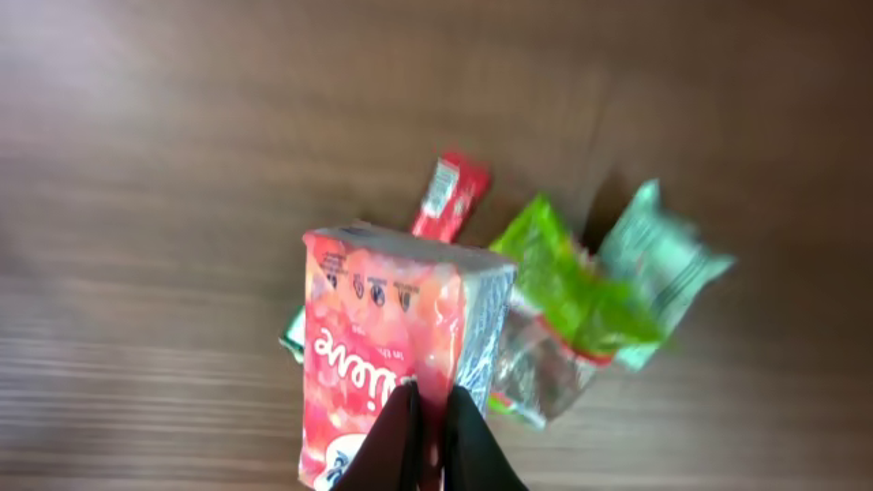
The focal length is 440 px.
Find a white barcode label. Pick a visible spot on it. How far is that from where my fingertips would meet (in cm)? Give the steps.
Where the fingertips would meet: at (431, 406), depth ≈ 9.5 cm
White barcode label: at (444, 183), depth ≈ 29.1 cm
Forward = object depth - fingertip depth = 29.1 - 9.5 = 19.6 cm
Right of the fingertips ≈ 0.8 cm
Down from the fingertips ≈ -7.5 cm
Straight-line distance = √(forward² + right² + down²) = √(19.6² + 0.8² + (-7.5)²) = 21.0 cm
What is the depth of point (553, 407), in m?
0.31
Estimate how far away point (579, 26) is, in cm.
27.4
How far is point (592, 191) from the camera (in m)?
0.31
